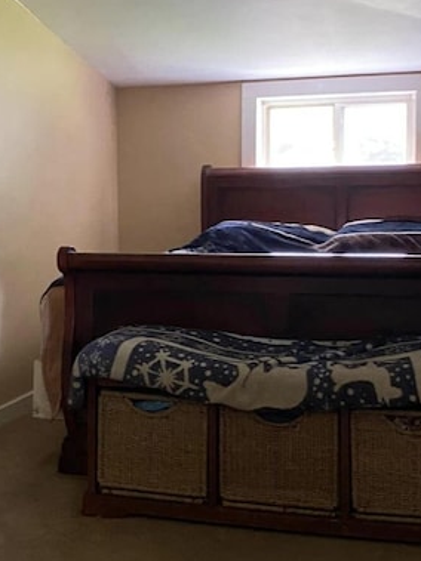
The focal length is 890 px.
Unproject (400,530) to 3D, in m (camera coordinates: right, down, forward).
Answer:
(0.53, 0.70, 2.56)

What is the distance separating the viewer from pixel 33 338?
416 cm

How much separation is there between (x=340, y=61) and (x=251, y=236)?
108 centimetres

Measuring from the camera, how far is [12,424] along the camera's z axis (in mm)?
3851

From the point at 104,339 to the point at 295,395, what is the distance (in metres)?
0.64

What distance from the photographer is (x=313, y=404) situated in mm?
2502

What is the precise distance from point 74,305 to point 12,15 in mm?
1580

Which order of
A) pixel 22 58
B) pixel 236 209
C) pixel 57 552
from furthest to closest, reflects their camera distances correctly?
pixel 236 209 → pixel 22 58 → pixel 57 552

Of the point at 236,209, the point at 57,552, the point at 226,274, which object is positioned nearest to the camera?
the point at 57,552

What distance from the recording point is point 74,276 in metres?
3.08

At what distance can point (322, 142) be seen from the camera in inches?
201

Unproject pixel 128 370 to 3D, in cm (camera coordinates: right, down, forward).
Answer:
(-24, 27, 263)

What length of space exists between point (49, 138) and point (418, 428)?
253 centimetres

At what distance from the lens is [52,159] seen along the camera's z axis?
14.4ft

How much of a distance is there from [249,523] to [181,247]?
2.35 m

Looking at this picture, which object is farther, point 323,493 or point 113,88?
point 113,88

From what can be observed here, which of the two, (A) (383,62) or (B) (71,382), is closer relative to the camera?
(B) (71,382)

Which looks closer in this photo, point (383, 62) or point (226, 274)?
point (226, 274)

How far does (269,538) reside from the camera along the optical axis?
2601 millimetres

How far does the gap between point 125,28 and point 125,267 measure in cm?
174

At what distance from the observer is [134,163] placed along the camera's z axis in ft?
17.3

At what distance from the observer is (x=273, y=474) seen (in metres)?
2.61

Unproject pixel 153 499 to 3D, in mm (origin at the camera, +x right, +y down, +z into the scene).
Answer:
(-174, 660, 2698)
